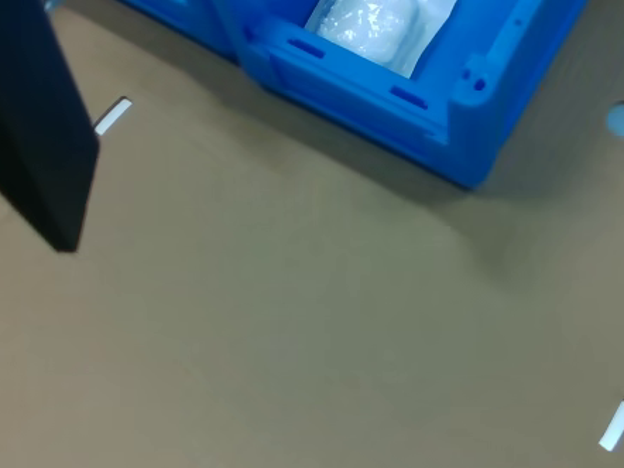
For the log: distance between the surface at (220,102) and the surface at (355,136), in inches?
Around 3.1 inches.
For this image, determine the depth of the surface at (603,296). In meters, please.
Around 0.439 meters.
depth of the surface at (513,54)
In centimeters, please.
Around 36.8 centimeters.
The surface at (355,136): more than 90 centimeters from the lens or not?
No.
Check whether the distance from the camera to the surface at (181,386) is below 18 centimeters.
No.
